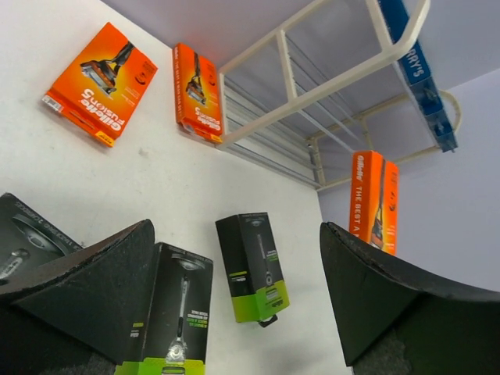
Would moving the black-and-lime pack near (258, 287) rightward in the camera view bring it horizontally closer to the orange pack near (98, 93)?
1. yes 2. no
2.

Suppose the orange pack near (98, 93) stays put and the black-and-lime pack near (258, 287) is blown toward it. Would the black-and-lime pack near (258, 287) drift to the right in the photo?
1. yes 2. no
2.

